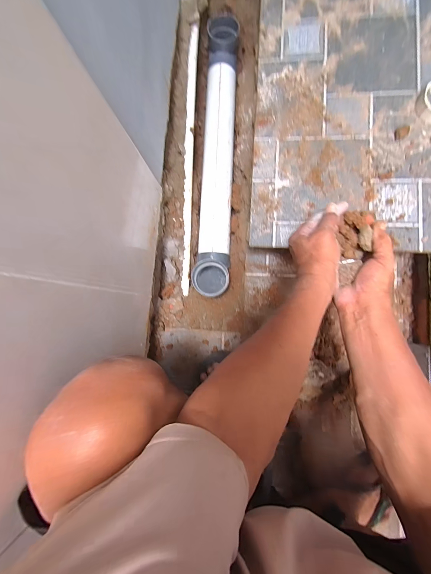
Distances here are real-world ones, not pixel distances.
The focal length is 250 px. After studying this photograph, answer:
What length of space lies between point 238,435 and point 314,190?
1.713ft

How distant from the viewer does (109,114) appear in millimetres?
349

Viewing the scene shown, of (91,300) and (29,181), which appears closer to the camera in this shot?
(29,181)

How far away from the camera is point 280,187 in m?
0.57

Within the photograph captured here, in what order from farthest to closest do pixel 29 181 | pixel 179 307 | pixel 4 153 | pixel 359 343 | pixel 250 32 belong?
pixel 250 32, pixel 179 307, pixel 359 343, pixel 29 181, pixel 4 153

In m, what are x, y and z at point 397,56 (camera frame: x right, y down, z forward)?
(0.409, -0.519, 0.576)

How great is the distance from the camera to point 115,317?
406 mm

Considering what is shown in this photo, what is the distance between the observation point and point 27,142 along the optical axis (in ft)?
0.76

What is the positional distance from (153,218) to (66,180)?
0.852ft

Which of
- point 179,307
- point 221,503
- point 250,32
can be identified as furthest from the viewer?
point 250,32

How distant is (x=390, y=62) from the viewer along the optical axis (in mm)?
577

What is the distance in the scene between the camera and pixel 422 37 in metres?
0.57

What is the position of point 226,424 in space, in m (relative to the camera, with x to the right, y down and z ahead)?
(0.010, 0.127, 0.234)

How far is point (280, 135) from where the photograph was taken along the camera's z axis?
1.917 feet

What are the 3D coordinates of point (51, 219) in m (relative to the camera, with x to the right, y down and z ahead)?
(-0.174, -0.071, 0.268)

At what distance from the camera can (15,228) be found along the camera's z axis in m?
0.23

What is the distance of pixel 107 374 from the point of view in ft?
0.80

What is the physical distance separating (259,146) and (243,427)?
579 mm

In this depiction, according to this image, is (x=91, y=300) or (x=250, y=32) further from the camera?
(x=250, y=32)

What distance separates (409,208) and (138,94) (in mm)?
578

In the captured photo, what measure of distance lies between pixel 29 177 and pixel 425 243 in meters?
0.67

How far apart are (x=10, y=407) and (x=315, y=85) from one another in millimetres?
797
